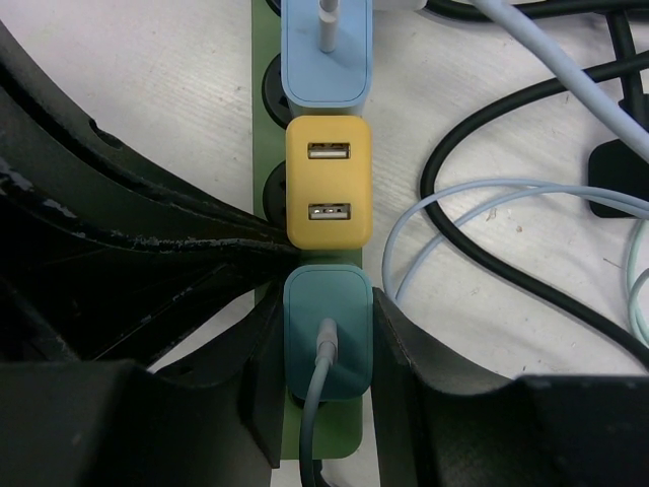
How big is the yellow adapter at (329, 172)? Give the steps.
Physical span ≈ 3.9 cm
Edge pixels: (329, 116), (329, 249)
Span in pixels = 249 - 116 = 133 px
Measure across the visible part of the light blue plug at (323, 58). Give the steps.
Physical span ≈ 2.7 cm
Edge pixels: (281, 58), (371, 58)
Span in pixels = 371 - 281 = 90 px
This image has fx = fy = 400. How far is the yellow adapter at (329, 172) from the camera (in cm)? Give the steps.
Depth = focal length * physical span / span in pixels = 400 * 3.9 / 133 = 11.7 cm
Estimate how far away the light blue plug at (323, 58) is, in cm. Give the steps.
Depth = focal length * physical span / span in pixels = 400 * 2.7 / 90 = 12.0 cm
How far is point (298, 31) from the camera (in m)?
0.118
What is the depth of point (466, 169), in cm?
19.1
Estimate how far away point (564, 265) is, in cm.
19.1
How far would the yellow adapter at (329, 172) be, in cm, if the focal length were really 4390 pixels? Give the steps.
Depth = focal length * physical span / span in pixels = 4390 * 3.9 / 133 = 128.7 cm
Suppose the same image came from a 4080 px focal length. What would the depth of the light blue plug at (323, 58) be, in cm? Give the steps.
Depth = focal length * physical span / span in pixels = 4080 * 2.7 / 90 = 122.4 cm
